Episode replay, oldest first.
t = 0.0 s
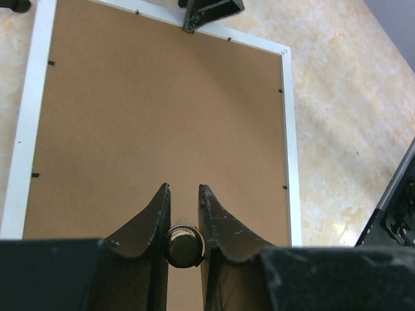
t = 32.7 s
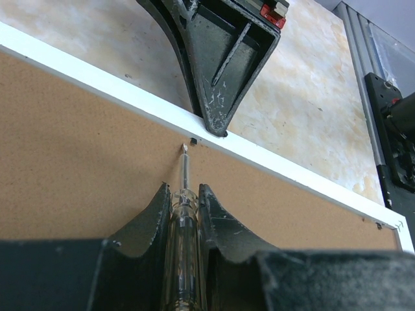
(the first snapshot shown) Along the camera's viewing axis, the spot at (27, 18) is 297 mm out.
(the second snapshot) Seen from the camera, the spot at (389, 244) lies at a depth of 258 mm.
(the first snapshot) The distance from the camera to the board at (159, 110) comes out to 342 mm.
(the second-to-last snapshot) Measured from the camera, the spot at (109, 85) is 322 mm away.
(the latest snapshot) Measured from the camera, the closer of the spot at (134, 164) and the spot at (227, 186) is the spot at (134, 164).
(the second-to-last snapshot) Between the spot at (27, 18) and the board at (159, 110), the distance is 179 mm.
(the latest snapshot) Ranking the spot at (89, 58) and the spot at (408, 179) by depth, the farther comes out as the spot at (408, 179).
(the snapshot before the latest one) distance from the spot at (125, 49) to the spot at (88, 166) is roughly 151 mm
